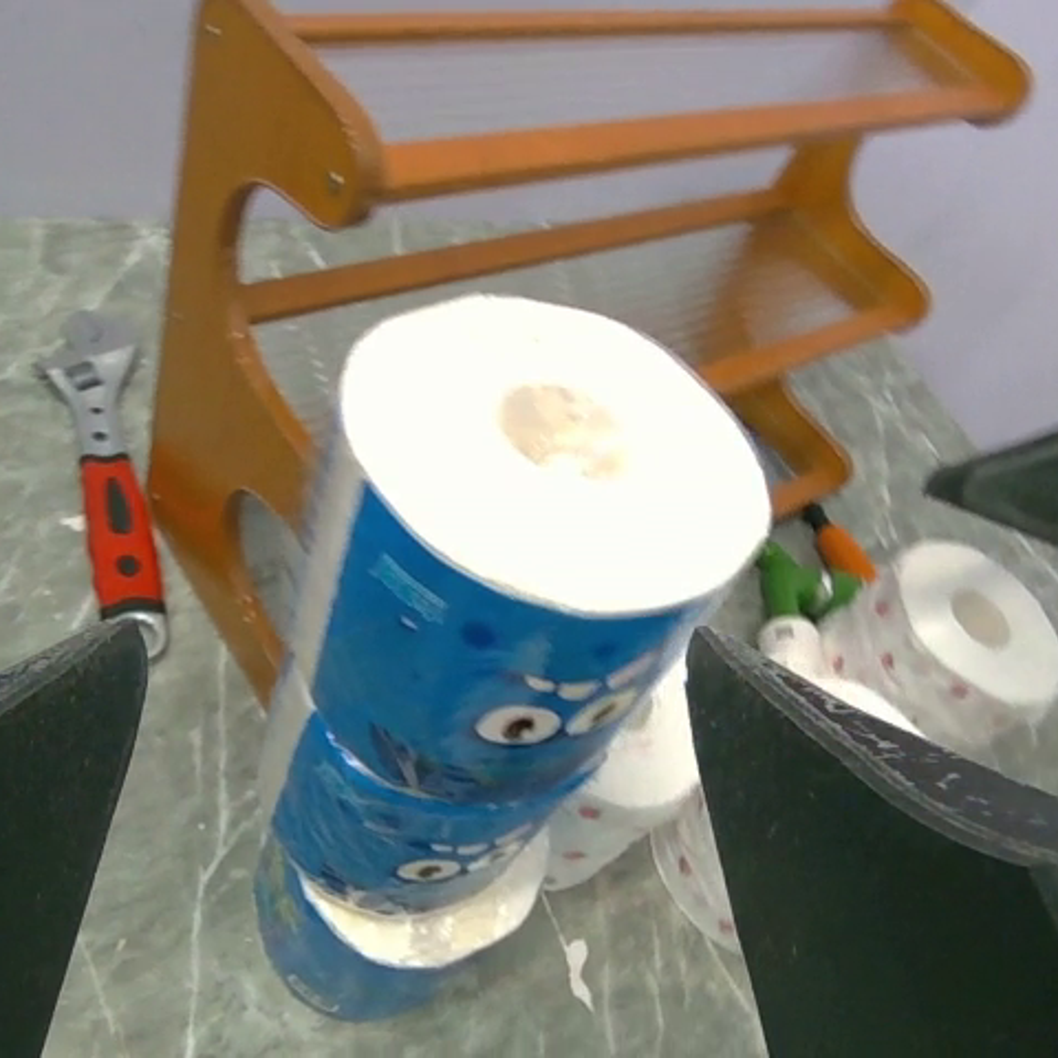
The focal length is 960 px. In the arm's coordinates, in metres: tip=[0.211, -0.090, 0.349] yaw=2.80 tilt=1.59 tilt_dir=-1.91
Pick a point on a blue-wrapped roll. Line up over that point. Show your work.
Blue-wrapped roll: pixel (364, 964)
Where the gripper would land: below the image
Error right in the image ≈ 0.053 m
Error up in the image ≈ 0.024 m
Image right, in the arm's axes = (cos(yaw), sin(yaw)) = (cos(2.80), sin(2.80)) = (-0.942, 0.335)
Image up, in the arm's axes = (-sin(yaw), cos(yaw)) = (-0.335, -0.942)
Move = error right × image right + error up × image up = 0.053 × (-0.942, 0.335) + 0.024 × (-0.335, -0.942) = (-0.058, -0.005) m
Target = tip + move = (0.211, -0.090) + (-0.058, -0.005) = (0.153, -0.095) m
Distance to move = √((-0.058)² + (-0.005)²) = 0.058 m
Lined up to begin with (within 0.02 m)? 0.058 ≥ 0.02, so no
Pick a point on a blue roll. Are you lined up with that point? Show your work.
Blue roll: pixel (538, 512)
Where the gripper would land: below the image
Error right in the image ≈ 0.037 m
Error up in the image ≈ 0.063 m
Image right, in the arm's axes = (cos(yaw), sin(yaw)) = (cos(2.80), sin(2.80)) = (-0.942, 0.335)
Image up, in the arm's axes = (-sin(yaw), cos(yaw)) = (-0.335, -0.942)
Move = error right × image right + error up × image up = 0.037 × (-0.942, 0.335) + 0.063 × (-0.335, -0.942) = (-0.056, -0.047) m
Target = tip + move = (0.211, -0.090) + (-0.056, -0.047) = (0.155, -0.137) m
Distance to move = √((-0.056)² + (-0.047)²) = 0.073 m
Lined up (within 0.02 m)? 0.073 ≥ 0.02, so no
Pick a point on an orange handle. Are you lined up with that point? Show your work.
Orange handle: pixel (124, 556)
Where the gripper would land: below the image
Error right in the image ≈ -0.080 m
Error up in the image ≈ 0.240 m
Image right, in the arm's axes = (cos(yaw), sin(yaw)) = (cos(2.80), sin(2.80)) = (-0.942, 0.335)
Image up, in the arm's axes = (-sin(yaw), cos(yaw)) = (-0.335, -0.942)
Move = error right × image right + error up × image up = -0.080 × (-0.942, 0.335) + 0.240 × (-0.335, -0.942) = (-0.005, -0.253) m
Target = tip + move = (0.211, -0.090) + (-0.005, -0.253) = (0.206, -0.343) m
Distance to move = √((-0.005)² + (-0.253)²) = 0.253 m
Lined up (within 0.02 m)? 0.253 ≥ 0.02, so no
